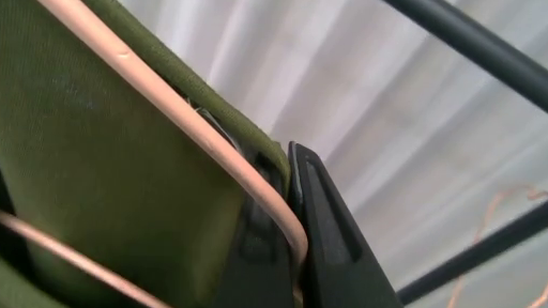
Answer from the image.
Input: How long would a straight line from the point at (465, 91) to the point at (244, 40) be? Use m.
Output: Approximately 0.607 m.
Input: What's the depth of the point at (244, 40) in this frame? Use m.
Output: Approximately 1.029 m.
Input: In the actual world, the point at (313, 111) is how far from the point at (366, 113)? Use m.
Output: Approximately 0.158 m.
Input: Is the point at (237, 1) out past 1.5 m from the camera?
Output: No.
